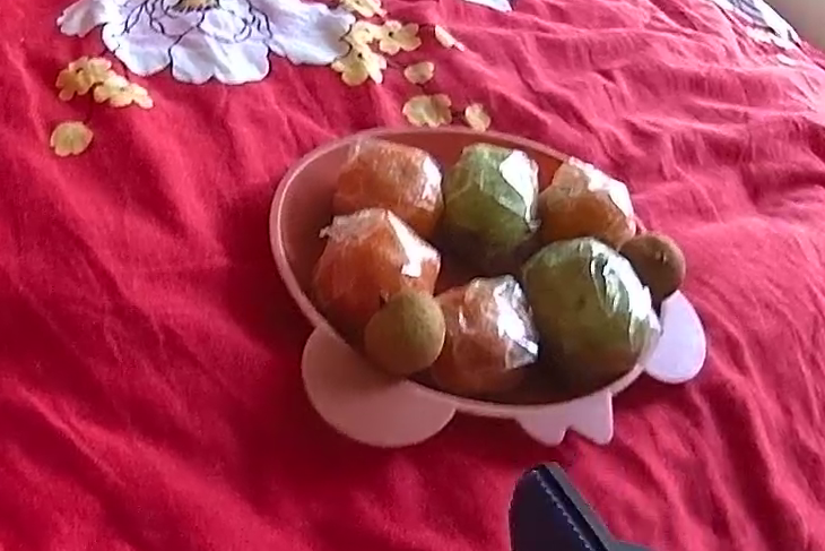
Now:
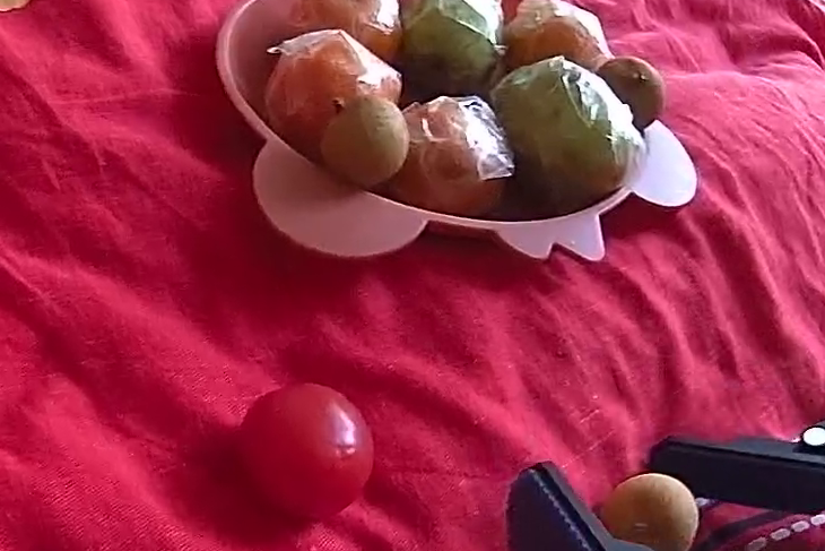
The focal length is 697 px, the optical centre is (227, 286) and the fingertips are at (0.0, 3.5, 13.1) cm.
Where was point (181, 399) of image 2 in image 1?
out of view
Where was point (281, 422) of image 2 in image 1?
out of view
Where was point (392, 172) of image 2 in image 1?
[428, 364]
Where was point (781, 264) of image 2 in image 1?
[778, 425]
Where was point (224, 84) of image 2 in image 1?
[275, 259]
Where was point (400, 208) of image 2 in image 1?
[433, 398]
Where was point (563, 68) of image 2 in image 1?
[591, 253]
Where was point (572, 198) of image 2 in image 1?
[588, 381]
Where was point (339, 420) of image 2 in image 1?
out of view
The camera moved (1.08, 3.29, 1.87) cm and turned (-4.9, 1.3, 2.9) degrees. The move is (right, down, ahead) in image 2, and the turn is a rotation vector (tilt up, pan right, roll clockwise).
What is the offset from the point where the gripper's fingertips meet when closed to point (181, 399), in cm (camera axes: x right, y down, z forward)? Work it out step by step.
In image 1: out of view, so can't triangulate
Estimated depth: about 15.8 cm
Right of the camera = (x - centre x) * depth / focal length = (181 - 227) * 15.8 / 697 = -1.0 cm
Down from the camera = (y - centre y) * depth / focal length = (399 - 286) * 15.8 / 697 = 2.6 cm
Offset = (right, down, depth) - fingertips = (-1.0, 2.6, 15.8) - (0.0, 3.5, 13.1) = (-1.0, -0.9, 2.7) cm
Is that point where the fingertips would close? no
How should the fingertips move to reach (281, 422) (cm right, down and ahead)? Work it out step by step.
In image 1: out of view, so can't triangulate
Estimated depth: about 14.2 cm
Right of the camera = (x - centre x) * depth / focal length = (281 - 227) * 14.2 / 697 = 1.1 cm
Down from the camera = (y - centre y) * depth / focal length = (422 - 286) * 14.2 / 697 = 2.8 cm
Offset = (right, down, depth) - fingertips = (1.1, 2.8, 14.2) - (0.0, 3.5, 13.1) = (1.1, -0.7, 1.1) cm
Is that point where the fingertips would close? maybe
